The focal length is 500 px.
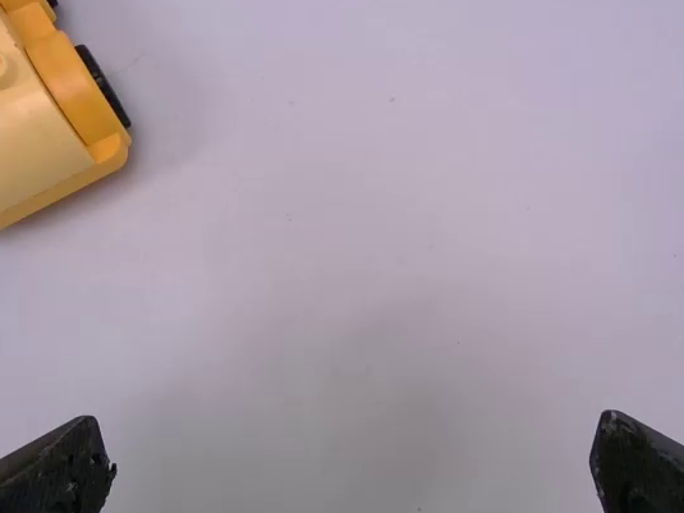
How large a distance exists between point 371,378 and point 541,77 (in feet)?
0.430

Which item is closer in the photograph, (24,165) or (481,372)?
(24,165)

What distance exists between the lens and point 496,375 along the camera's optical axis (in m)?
0.168

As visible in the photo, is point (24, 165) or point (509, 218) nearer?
point (24, 165)

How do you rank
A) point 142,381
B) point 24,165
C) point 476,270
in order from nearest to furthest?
point 24,165
point 142,381
point 476,270

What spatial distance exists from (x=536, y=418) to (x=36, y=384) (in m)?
0.158

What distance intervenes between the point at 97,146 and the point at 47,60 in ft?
0.080

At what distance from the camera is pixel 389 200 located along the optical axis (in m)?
0.174

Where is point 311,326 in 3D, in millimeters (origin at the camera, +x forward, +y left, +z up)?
(162, 10, -23)

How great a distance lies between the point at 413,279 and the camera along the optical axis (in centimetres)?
17.0

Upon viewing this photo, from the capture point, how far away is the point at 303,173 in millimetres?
171

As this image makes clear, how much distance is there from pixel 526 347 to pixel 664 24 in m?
0.149

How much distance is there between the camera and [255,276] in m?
0.163

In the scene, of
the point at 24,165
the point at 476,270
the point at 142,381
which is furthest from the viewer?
the point at 476,270

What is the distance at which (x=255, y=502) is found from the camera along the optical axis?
0.494 feet

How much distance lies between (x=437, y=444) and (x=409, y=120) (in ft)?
0.366

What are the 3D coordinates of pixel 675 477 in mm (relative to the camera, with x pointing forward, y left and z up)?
(70, -48, -32)

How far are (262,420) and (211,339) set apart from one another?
0.030m

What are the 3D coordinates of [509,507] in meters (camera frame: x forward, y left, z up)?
(0.161, -0.055, -0.082)

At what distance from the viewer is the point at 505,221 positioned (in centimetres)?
17.9

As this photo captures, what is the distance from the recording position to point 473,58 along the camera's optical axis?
18.9 cm

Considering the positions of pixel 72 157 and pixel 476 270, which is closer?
pixel 72 157

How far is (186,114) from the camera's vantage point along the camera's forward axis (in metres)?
0.169
